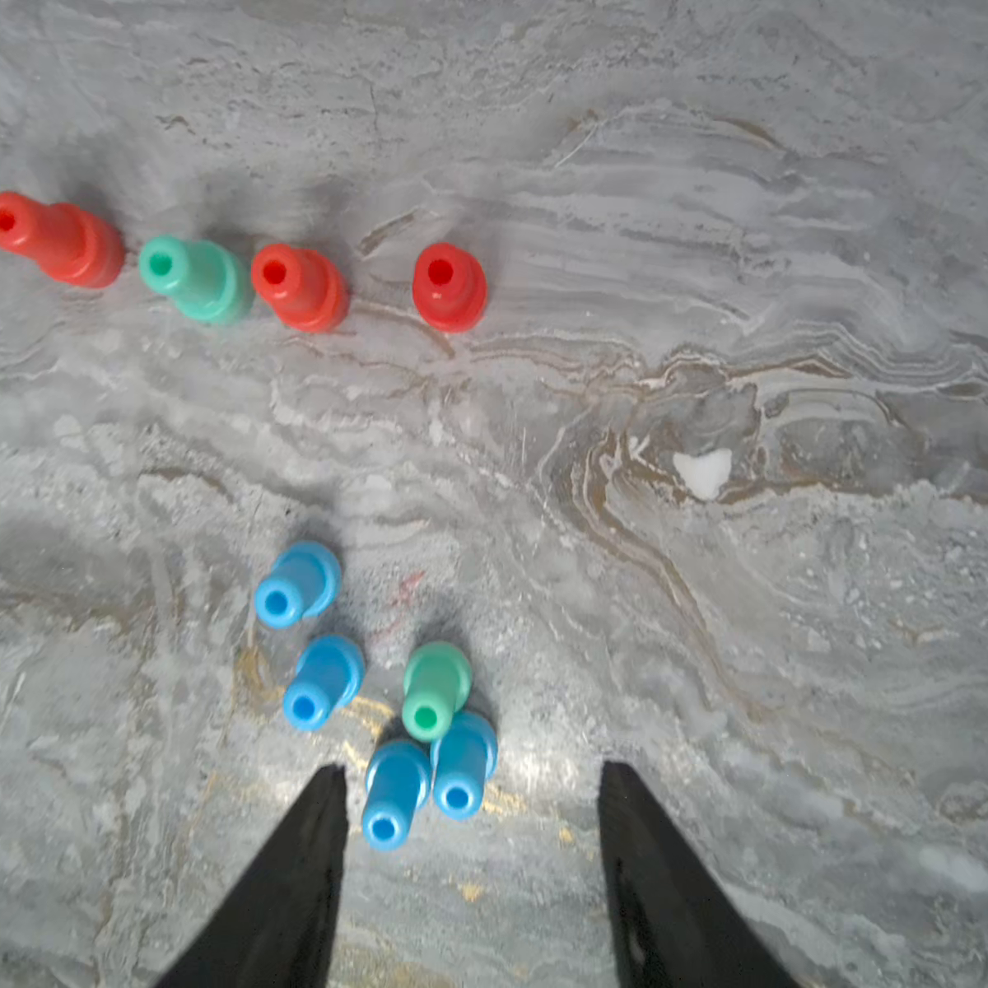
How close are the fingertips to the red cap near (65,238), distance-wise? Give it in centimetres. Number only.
22
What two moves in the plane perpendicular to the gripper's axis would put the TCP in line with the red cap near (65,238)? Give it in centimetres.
15 to the left, then 7 up
